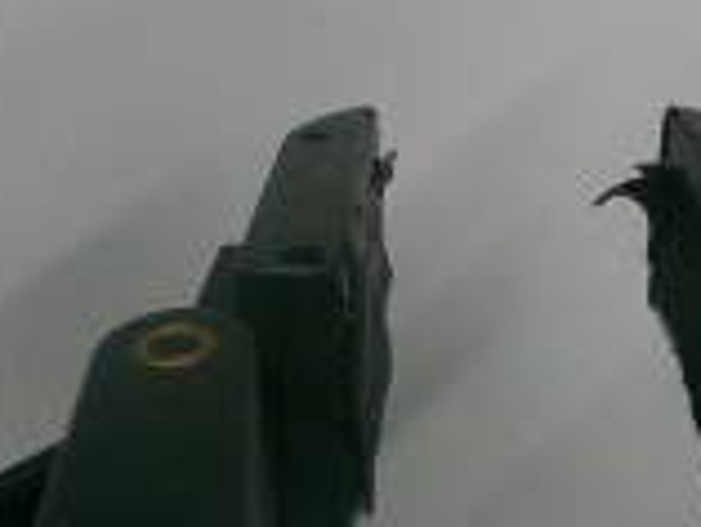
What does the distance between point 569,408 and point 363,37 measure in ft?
0.211

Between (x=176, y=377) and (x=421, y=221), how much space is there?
0.077m

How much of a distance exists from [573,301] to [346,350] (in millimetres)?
74

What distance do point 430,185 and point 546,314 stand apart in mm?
26

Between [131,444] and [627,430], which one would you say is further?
[627,430]

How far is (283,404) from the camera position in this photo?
0.077 metres

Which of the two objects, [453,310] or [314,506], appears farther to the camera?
[453,310]

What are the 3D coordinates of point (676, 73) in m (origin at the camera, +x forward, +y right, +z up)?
(0.156, 0.055, 0.032)

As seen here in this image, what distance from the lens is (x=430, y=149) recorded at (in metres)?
0.146

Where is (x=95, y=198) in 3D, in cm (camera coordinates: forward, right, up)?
(13.7, -3.5, 0.9)

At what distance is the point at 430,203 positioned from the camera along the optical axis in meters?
0.144

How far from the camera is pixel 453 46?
0.497 feet

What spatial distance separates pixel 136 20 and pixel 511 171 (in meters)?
0.060

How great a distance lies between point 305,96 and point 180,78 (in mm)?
18

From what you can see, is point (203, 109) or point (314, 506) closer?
point (314, 506)

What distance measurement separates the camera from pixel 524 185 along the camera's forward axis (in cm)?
14.7

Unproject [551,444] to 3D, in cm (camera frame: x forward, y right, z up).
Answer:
(13.7, 2.9, -2.6)

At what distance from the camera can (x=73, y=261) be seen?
134mm

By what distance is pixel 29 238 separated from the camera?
13.4 centimetres

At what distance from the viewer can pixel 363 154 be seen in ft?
0.323

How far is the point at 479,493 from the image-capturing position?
0.134 meters
